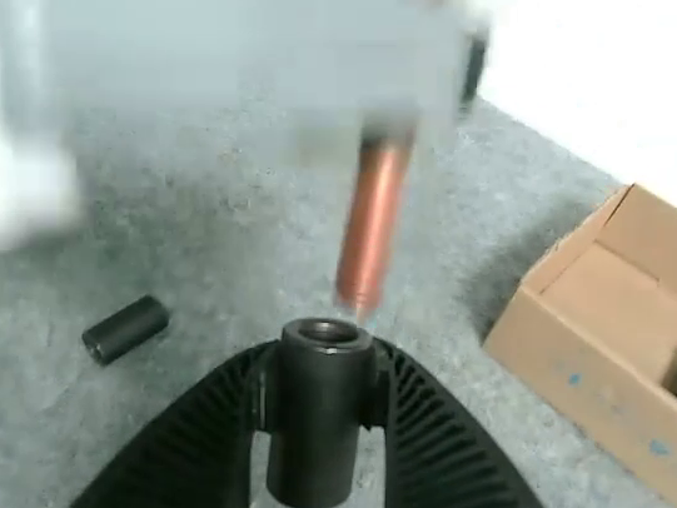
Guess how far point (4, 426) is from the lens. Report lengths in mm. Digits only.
225
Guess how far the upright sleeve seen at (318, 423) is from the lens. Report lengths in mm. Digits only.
117
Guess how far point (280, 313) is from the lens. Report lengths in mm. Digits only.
288
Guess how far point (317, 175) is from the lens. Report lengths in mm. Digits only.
373
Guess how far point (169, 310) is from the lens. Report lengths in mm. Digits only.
276
